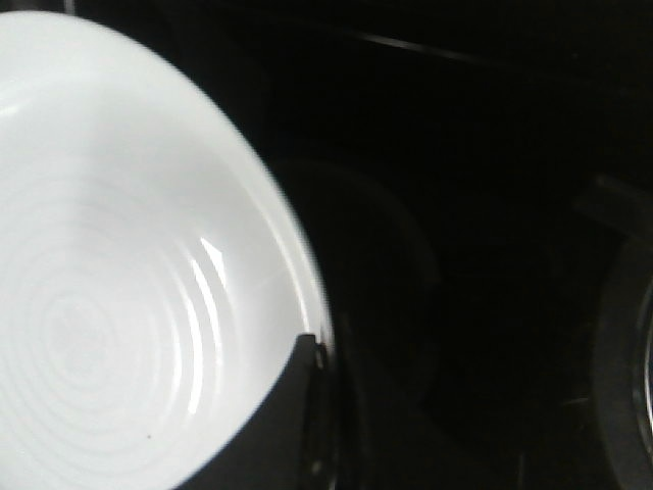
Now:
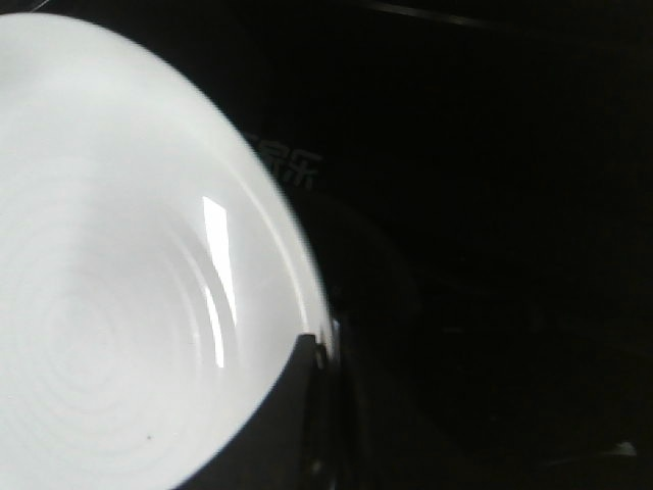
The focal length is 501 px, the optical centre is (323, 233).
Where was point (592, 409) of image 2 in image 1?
out of view
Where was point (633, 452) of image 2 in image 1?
out of view
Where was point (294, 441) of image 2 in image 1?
on the gripper
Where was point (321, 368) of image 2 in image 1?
on the gripper
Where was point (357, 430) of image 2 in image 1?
on the gripper
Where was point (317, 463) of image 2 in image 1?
on the gripper
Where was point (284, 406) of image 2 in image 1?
on the gripper
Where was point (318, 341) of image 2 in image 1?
on the gripper
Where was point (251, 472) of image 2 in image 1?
on the gripper
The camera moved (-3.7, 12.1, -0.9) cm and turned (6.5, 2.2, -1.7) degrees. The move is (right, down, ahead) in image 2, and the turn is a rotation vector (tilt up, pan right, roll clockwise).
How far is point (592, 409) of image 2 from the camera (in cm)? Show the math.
In image 1: out of view, so can't triangulate
Depth by eye ~ 16.3 cm
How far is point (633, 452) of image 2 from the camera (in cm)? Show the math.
In image 1: out of view, so can't triangulate
Depth by eye ~ 15.7 cm
